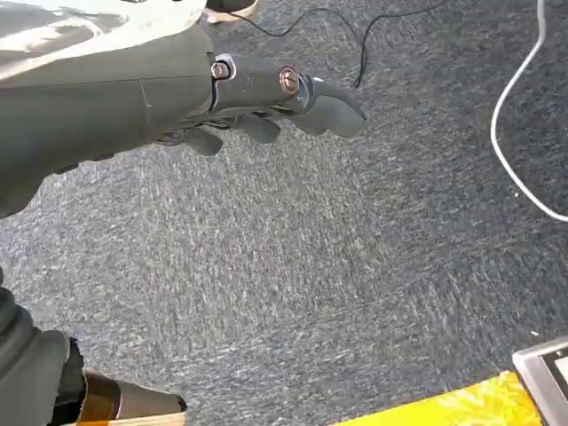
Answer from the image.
What's the distance from my viewpoint to the carpet near (329,267)? No need to be exact. The carpet near (329,267) sits about 67 cm away.
Depth comparison between pixel (426,408) and pixel (289,201): which is farther? It would be pixel (289,201).
In terms of depth, which comes first from the camera: pixel (373,23) or pixel (528,101)? Pixel (528,101) is closer to the camera.
